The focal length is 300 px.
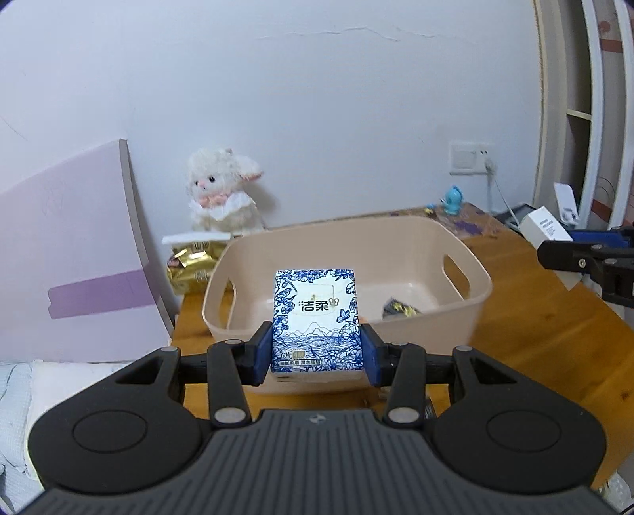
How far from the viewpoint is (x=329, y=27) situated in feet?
1.658

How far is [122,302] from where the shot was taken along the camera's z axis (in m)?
0.602

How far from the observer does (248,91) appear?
0.551 meters

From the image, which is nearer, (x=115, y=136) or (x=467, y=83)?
(x=115, y=136)

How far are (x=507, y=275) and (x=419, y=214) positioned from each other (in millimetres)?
306

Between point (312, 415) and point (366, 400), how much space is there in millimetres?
275

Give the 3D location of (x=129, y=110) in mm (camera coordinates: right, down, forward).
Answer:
(-423, -332, 503)

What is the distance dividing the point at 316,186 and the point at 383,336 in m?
0.503

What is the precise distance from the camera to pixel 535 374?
0.282 metres

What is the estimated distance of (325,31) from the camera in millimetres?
511

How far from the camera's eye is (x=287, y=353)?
0.137 m

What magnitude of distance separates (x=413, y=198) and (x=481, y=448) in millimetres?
768

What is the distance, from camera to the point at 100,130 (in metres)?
0.502

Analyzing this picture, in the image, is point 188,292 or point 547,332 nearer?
point 547,332

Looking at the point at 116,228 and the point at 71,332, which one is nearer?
the point at 116,228

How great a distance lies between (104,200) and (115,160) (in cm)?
9.2

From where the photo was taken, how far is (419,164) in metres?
0.708

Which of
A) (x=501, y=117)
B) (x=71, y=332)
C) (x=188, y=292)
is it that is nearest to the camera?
(x=188, y=292)

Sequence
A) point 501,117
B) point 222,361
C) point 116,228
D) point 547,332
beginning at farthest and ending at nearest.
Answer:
point 501,117
point 116,228
point 547,332
point 222,361

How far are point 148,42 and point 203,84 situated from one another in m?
0.180

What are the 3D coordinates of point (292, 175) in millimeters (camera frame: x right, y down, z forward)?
(-60, -193, 666)

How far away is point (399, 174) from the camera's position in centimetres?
71.2

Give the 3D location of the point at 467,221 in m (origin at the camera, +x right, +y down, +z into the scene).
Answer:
(0.373, -0.094, 0.673)
